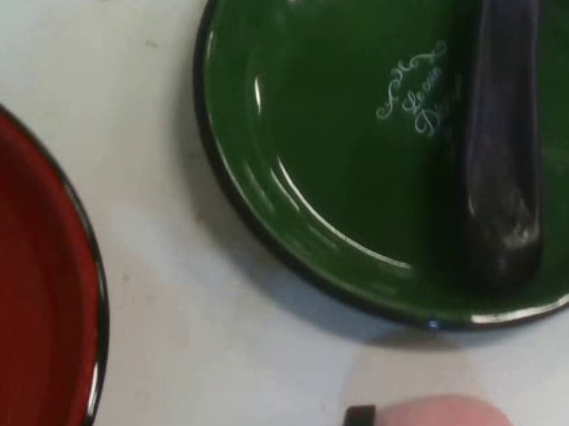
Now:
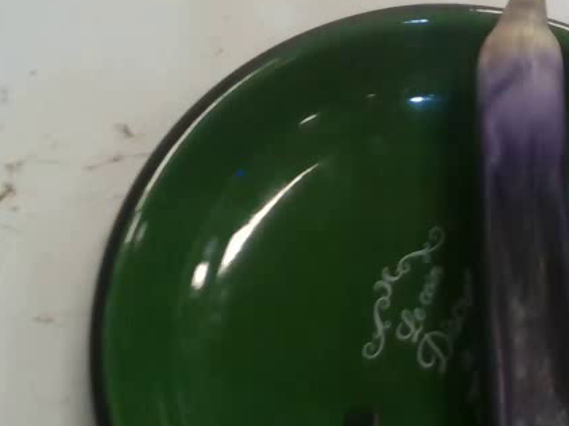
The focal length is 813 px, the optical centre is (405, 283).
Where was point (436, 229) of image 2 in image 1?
[441, 42]
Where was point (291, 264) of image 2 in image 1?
[334, 44]
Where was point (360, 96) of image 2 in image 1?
out of view
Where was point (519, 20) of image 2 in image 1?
out of view
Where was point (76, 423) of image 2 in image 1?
[167, 120]
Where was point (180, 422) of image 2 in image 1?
[246, 125]
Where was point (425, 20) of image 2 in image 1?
out of view
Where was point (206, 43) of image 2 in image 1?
out of view
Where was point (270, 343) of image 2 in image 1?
[312, 93]
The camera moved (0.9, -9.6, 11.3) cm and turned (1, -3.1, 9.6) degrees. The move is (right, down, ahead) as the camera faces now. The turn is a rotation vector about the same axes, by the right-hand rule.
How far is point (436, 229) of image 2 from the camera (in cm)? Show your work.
In image 1: (441, 42)
Lens distortion: small
Corrected for the turn = (441, 42) rotated by (-1, 3.1, -9.6) degrees = (445, 50)
Disparity in y = 50 - 229 = -179 px
Pixels from centre = 50 - 283 = -233 px
Depth = (focal length · move down - pixels from centre · move ahead) / disparity = (813 · (-9.6) - (-233) · 11.3) / (-179) = (-7804.8 - (-2632.9)) / (-179) = -5171.9 / (-179) = 28.9 cm
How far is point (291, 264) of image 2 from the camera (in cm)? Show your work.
In image 1: (334, 44)
Lens distortion: small
Corrected for the turn = (334, 44) rotated by (-1, 3.1, -9.6) degrees = (341, 72)
Disparity in y = 72 - 264 = -192 px
Pixels from centre = 72 - 283 = -211 px
Depth = (focal length · move down - pixels from centre · move ahead) / disparity = (813 · (-9.6) - (-211) · 11.3) / (-192) = (-7804.8 - (-2384.3)) / (-192) = -5420.5 / (-192) = 28.2 cm
